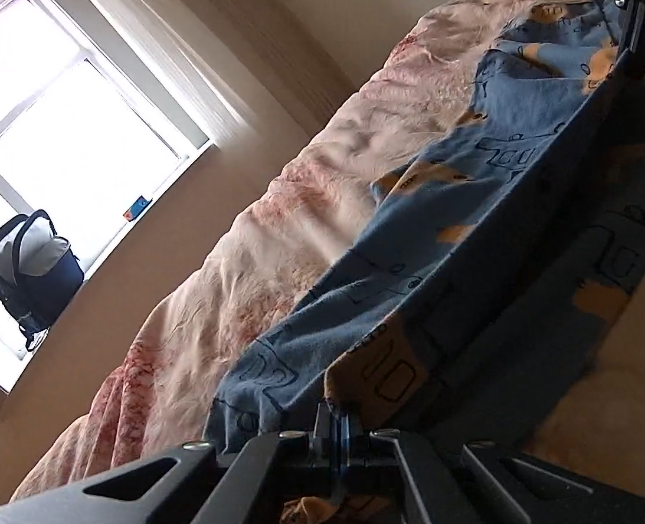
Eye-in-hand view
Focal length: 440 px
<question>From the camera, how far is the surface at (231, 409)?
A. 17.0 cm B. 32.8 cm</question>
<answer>A.</answer>
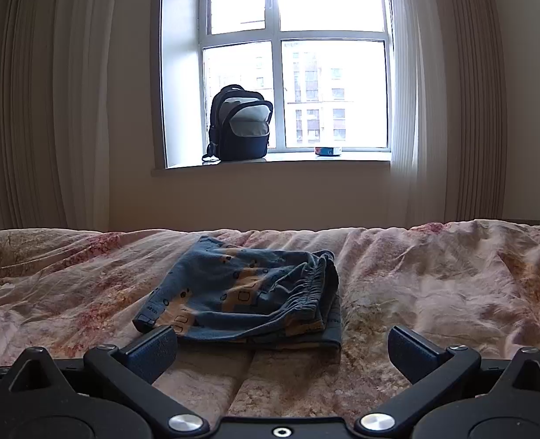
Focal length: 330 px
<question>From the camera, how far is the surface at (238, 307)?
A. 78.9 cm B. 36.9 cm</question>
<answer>B.</answer>
